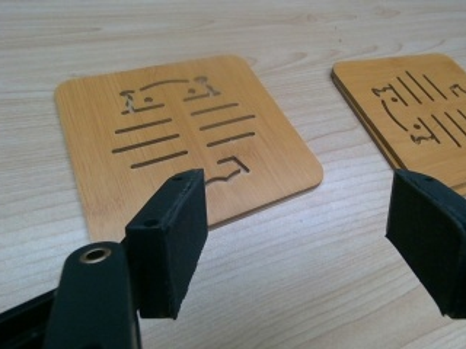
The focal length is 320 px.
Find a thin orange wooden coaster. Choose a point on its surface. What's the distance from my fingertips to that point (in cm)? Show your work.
Where the fingertips would meet: pixel (293, 195), depth: about 11.4 cm
Thin orange wooden coaster: pixel (162, 119), depth: about 21.0 cm
Ahead = object depth - fingertip depth = 21.0 - 11.4 = 9.6 cm
Right of the fingertips: about -7.9 cm
Down from the fingertips: about -4.4 cm
Total distance = sqrt(ahead^2 + right^2 + down^2) = sqrt(9.6^2 + (-7.9)^2 + (-4.4)^2) = 13.2 cm
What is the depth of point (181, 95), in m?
0.23
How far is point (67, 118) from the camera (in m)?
0.20
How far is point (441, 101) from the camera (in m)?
0.27
